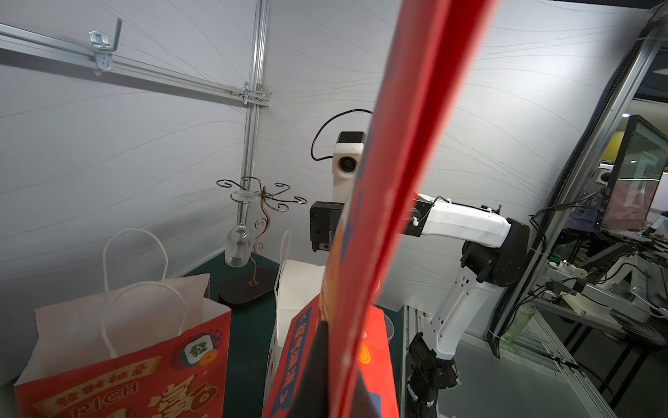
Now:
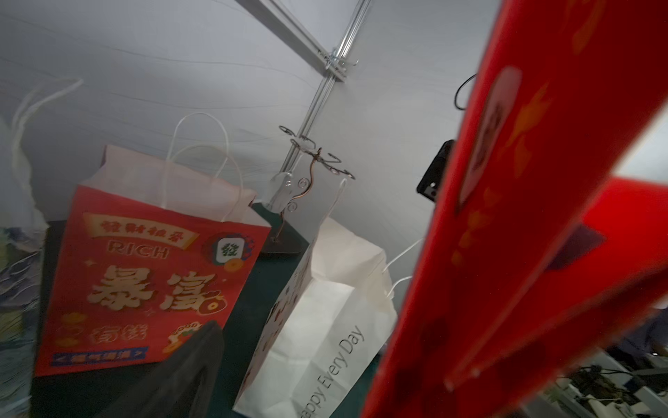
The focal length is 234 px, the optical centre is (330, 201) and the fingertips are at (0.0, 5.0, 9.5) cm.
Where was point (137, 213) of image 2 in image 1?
[88, 375]
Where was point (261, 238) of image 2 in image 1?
[225, 323]
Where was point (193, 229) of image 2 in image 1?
[153, 354]
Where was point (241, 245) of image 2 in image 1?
[209, 339]
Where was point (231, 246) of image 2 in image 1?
[198, 345]
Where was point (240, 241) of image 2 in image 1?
[205, 337]
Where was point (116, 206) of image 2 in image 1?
[63, 382]
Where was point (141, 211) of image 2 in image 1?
[92, 372]
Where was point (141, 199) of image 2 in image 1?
[86, 363]
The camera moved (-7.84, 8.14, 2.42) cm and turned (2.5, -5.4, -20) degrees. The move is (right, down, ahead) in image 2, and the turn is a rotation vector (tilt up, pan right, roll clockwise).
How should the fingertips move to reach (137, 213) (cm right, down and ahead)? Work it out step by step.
In image 1: (88, 375)
Lens distortion: small, but non-square pixels can throw off triangulation
Depth ≈ 25.1 cm
Right of the camera = (x − centre x) × depth ÷ focal length = (137 − 330) × 25.1 ÷ 234 = -20.7 cm
Down from the camera = (y − centre y) × depth ÷ focal length = (213 − 201) × 25.1 ÷ 234 = 1.3 cm
From the fingertips = (right, down, depth) − fingertips = (-20.7, 1.3, 25.1) − (0.0, 5.0, 9.5) = (-20.7, -3.7, 15.6) cm
Would the fingertips close on that exact spot? no
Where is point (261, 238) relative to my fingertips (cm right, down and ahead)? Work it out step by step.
In image 1: (225, 323)
Lens distortion: small, but non-square pixels can throw off triangulation
Depth ≈ 34.1 cm
Right of the camera ≈ -9.9 cm
Down from the camera ≈ 4.9 cm
From the fingertips = (right, down, depth) − fingertips = (-9.9, 4.9, 34.1) − (0.0, 5.0, 9.5) = (-9.9, -0.1, 24.6) cm
Would the fingertips close on that exact spot? no
